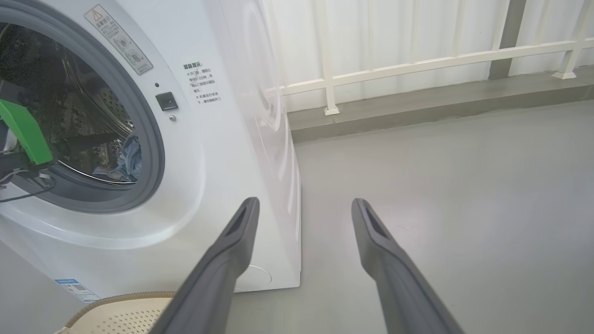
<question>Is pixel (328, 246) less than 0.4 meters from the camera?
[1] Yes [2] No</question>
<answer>[2] No</answer>
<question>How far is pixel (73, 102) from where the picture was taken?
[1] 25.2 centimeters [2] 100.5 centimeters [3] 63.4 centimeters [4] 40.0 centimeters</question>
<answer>[3] 63.4 centimeters</answer>
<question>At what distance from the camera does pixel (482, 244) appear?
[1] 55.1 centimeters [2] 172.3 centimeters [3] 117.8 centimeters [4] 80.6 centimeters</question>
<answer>[1] 55.1 centimeters</answer>
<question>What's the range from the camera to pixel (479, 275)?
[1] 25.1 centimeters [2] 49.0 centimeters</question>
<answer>[2] 49.0 centimeters</answer>
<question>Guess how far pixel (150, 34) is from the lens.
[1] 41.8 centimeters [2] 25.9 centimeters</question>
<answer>[2] 25.9 centimeters</answer>
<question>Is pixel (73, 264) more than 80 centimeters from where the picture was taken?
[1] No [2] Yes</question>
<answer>[1] No</answer>
